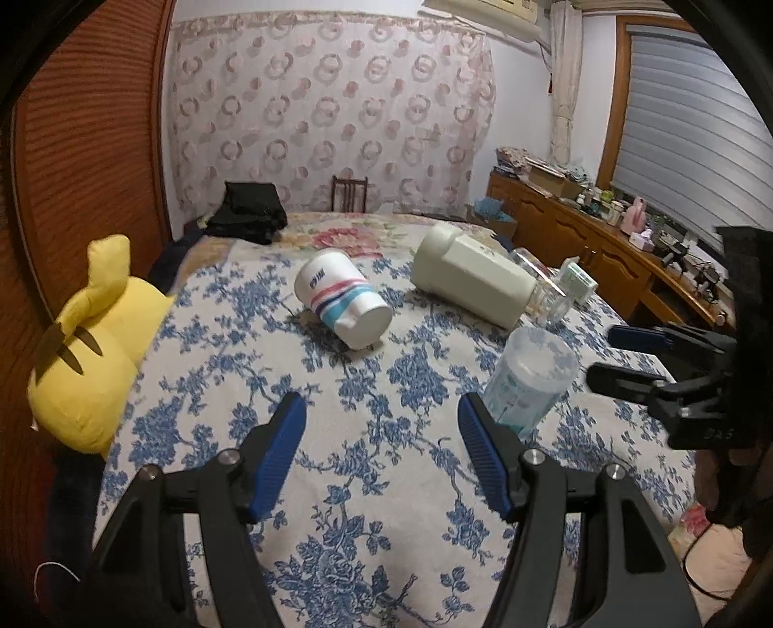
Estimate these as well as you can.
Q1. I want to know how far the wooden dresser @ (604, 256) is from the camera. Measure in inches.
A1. 46.3 inches.

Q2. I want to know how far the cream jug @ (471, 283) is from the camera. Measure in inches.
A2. 12.4 inches.

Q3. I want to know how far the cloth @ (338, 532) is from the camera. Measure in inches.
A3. 5.9 inches.

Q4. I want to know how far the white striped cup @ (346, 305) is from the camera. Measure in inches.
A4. 10.3 inches.

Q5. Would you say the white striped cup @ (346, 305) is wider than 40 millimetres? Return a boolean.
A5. True

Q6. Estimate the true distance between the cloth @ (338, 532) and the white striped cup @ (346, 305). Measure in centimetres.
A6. 18.4 centimetres.

